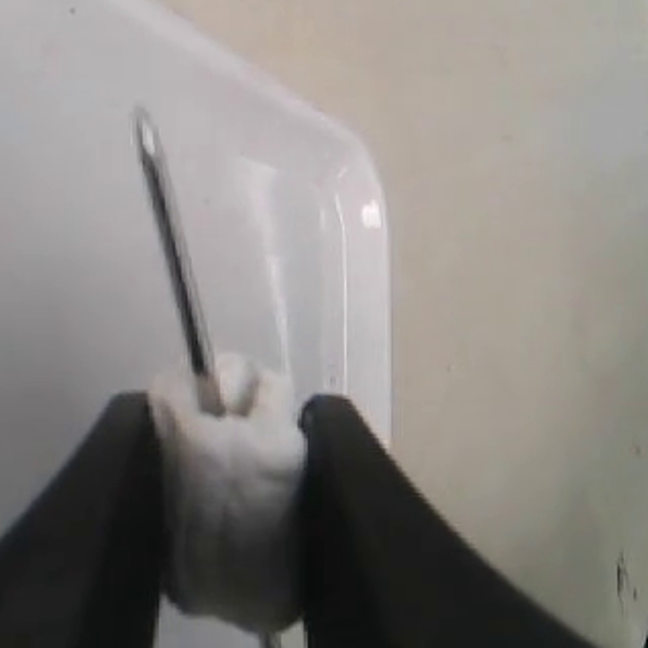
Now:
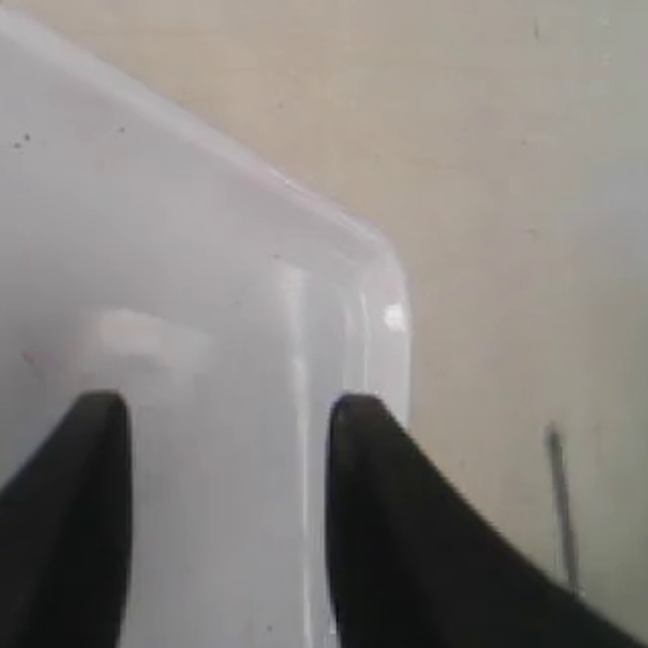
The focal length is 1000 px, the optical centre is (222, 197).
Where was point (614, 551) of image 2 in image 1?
[603, 454]
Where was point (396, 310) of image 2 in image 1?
[372, 208]
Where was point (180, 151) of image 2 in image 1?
[137, 39]
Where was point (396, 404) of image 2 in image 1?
[377, 303]
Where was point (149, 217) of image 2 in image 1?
[108, 105]
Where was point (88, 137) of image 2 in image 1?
[36, 19]
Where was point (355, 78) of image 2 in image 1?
out of view
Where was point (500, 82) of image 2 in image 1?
out of view
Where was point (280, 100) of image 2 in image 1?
out of view
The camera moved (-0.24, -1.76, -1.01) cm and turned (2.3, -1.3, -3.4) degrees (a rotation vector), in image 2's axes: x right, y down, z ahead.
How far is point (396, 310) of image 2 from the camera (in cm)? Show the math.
In image 1: (372, 208)
Lens distortion: small
Without the rotation = (372, 208) rotated by (-2.3, 1.3, 3.4) degrees = (393, 258)
Shift in y = 258 - 310 = -52 px
Pixels from centre = 258 - 197 = 61 px
Depth = (focal length × move down - pixels from centre × move ahead) / shift = (1000 × (-1.76) - 61 × (-1.01)) / (-52) = (-1760 - (-61.61)) / (-52) = -1698.39 / (-52) = 32.7 cm
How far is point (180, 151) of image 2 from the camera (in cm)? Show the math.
In image 1: (137, 39)
Lens distortion: small
Without the rotation = (137, 39) rotated by (-2.3, 1.3, 3.4) degrees = (168, 76)
Shift in y = 76 - 151 = -75 px
Pixels from centre = 76 - 197 = -121 px
Depth = (focal length × move down - pixels from centre × move ahead) / shift = (1000 × (-1.76) - (-121) × (-1.01)) / (-75) = (-1760 - 122.21) / (-75) = -1882.21 / (-75) = 25.1 cm
